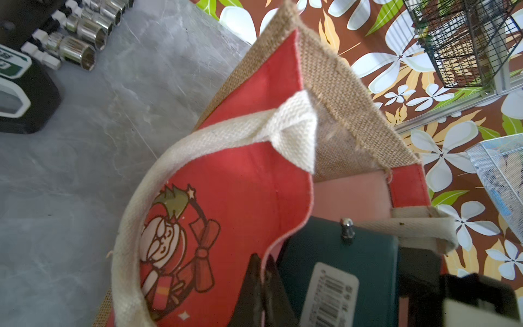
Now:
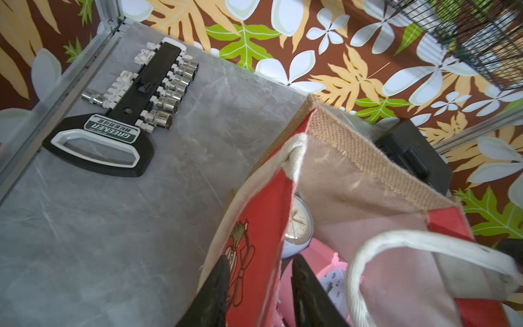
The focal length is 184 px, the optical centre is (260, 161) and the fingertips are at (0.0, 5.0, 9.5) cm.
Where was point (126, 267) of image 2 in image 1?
[9, 270]
